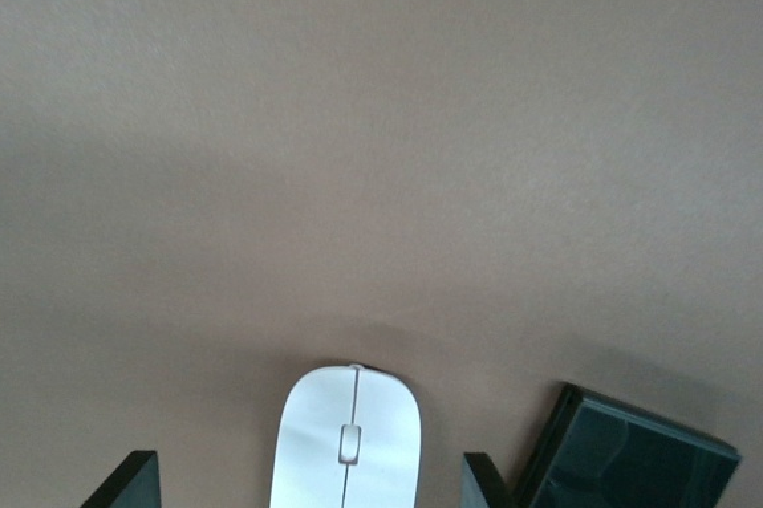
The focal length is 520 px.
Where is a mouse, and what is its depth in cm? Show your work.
Location: (348, 441)
Edges: (272, 477), (416, 493)
Apparent size = sqrt((416 - 272)^2 + (493 - 477)^2) = 145 px
Actual size ≈ 5.6 cm
Depth = focal length * actual size / apparent size = 520 * 5.6 / 145 = 20.1 cm
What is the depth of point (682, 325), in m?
0.200
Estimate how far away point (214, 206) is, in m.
0.198
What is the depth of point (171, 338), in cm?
20.7
